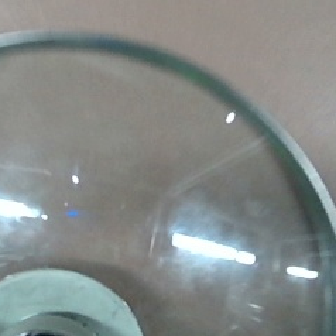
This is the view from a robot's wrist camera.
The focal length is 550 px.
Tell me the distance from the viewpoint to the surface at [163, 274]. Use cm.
Roughly 23 centimetres.
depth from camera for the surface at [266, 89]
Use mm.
Roughly 229 millimetres.
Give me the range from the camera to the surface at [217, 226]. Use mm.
Roughly 234 millimetres.
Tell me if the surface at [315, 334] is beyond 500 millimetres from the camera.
No.
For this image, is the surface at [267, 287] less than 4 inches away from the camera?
No.
